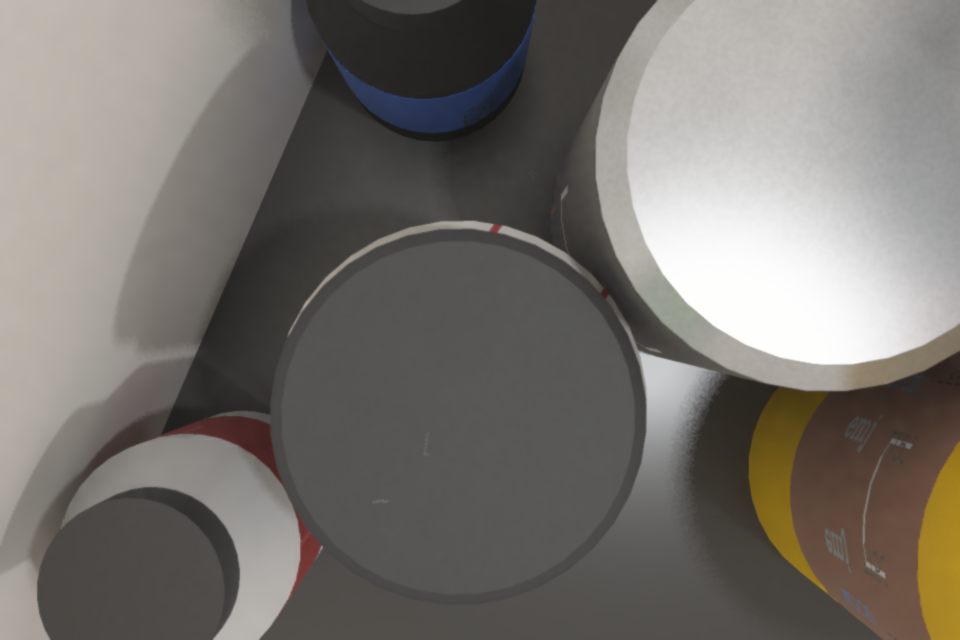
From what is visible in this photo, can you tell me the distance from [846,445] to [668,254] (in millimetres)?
73

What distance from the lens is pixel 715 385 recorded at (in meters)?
0.298

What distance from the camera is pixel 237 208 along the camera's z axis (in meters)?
0.276

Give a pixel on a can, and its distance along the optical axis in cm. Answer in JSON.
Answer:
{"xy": [777, 188], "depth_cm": 17.5}

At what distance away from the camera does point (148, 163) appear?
0.200 m

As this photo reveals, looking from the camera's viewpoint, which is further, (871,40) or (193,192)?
(193,192)

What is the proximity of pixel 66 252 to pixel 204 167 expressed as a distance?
2.26 inches

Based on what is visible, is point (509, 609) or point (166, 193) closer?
point (166, 193)

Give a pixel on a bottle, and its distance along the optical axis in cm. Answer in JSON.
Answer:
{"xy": [178, 540], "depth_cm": 20.2}

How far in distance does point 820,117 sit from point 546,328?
0.160 feet

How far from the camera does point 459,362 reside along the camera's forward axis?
0.186m

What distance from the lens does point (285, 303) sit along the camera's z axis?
11.72 inches

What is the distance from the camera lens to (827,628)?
0.977ft

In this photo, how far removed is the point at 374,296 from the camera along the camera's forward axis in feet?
0.611

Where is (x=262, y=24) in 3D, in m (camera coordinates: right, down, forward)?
(-0.040, -0.054, 0.232)

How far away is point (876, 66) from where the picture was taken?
0.175 meters

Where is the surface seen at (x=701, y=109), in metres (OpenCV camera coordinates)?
(0.031, -0.029, 0.175)

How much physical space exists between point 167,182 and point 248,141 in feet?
0.153

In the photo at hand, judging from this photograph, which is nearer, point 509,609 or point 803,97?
point 803,97
